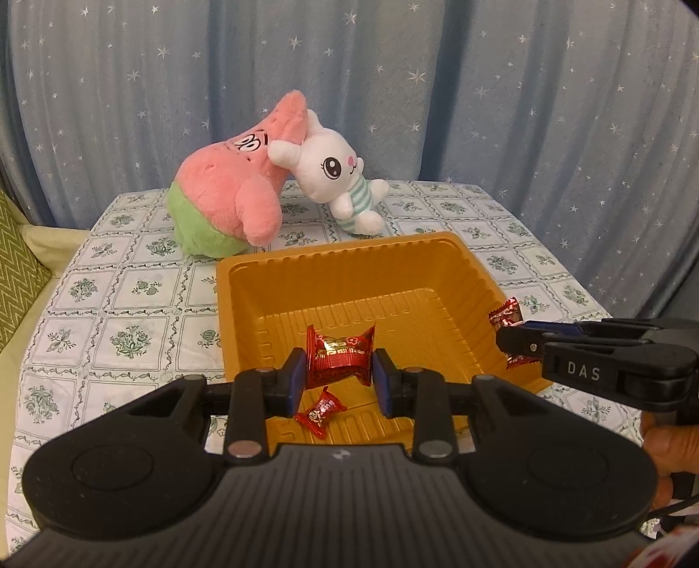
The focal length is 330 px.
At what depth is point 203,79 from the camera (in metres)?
0.601

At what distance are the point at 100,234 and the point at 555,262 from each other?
0.776m

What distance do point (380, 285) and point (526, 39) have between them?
24.76 inches

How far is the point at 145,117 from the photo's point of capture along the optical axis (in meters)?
0.617

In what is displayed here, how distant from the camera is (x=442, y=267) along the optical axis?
37.7cm

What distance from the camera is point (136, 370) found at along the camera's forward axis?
10.67 inches

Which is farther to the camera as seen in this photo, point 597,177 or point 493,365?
point 597,177

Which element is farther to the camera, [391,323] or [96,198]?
[96,198]

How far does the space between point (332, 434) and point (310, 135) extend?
36.9 centimetres

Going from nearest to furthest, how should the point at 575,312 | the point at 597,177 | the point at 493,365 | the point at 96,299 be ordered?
the point at 493,365 → the point at 96,299 → the point at 575,312 → the point at 597,177

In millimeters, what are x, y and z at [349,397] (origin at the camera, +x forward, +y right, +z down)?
(282, 8, 110)

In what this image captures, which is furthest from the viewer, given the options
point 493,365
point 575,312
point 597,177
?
point 597,177

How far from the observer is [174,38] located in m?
0.504

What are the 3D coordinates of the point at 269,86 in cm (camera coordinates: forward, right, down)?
(59.1, -15.0, -39.9)

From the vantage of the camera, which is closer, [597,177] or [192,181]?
[192,181]

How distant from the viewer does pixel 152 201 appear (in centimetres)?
51.8

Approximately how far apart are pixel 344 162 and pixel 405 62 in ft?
0.939

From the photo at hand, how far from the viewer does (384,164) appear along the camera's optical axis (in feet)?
2.137

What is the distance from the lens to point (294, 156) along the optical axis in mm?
384

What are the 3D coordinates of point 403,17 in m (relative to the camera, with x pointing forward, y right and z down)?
(0.447, 0.115, -0.473)

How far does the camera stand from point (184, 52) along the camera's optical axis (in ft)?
1.757

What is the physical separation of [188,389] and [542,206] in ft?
3.059

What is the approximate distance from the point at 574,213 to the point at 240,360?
915mm
